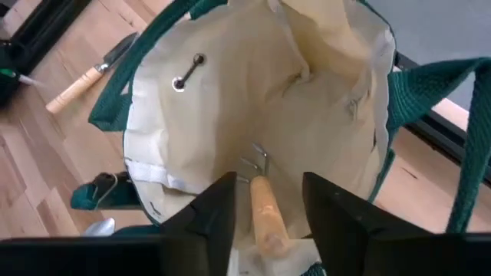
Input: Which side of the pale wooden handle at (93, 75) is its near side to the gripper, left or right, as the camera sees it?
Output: right
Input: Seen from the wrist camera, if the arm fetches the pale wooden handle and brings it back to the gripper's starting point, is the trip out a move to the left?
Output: yes
